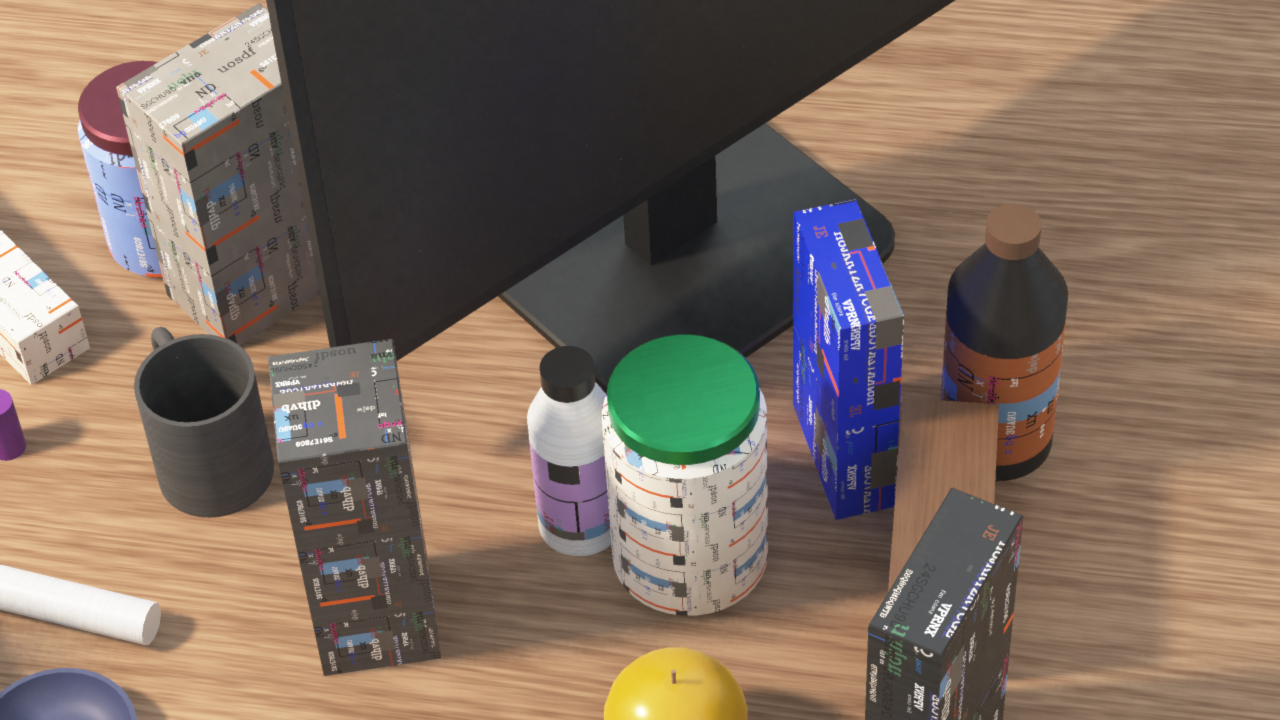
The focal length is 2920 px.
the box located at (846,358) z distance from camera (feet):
5
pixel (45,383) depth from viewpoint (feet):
6
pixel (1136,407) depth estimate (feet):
6
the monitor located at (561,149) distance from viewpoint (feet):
5
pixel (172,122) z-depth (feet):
5
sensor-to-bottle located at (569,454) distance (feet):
5
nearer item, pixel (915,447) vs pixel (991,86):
pixel (915,447)
